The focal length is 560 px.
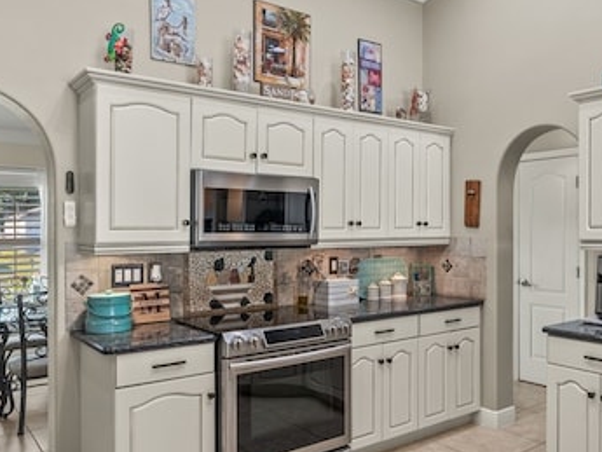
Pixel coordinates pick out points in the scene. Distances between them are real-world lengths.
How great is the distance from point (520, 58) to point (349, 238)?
70.3 inches

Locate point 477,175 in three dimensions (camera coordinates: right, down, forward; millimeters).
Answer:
(1373, -394, 4175)

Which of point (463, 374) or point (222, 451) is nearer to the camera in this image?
point (222, 451)

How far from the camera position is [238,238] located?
346 cm

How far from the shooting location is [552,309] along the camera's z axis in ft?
15.8

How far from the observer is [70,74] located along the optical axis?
3.34 metres

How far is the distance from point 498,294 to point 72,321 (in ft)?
9.15

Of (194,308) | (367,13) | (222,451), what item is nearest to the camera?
(222,451)

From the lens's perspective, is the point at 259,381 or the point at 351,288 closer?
the point at 259,381

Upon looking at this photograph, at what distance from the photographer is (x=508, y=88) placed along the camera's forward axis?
3.91 m

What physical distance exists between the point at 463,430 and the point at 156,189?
2.74 m

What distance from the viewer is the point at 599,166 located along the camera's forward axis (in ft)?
9.61

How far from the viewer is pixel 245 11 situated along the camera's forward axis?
3888mm

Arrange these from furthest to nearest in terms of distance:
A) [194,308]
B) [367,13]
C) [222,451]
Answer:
[367,13]
[194,308]
[222,451]

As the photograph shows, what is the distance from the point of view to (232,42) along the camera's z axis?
3.81m

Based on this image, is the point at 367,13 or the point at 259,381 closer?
the point at 259,381

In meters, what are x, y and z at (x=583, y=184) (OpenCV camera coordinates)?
(1.64, -0.24, 3.02)

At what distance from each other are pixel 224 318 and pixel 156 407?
0.73 metres

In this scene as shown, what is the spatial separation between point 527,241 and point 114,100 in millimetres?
3727

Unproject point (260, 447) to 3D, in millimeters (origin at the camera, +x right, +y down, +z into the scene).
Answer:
(-199, 1197, 3096)

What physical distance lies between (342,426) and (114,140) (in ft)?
6.77

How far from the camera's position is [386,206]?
13.4ft

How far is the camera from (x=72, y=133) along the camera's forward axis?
11.0ft
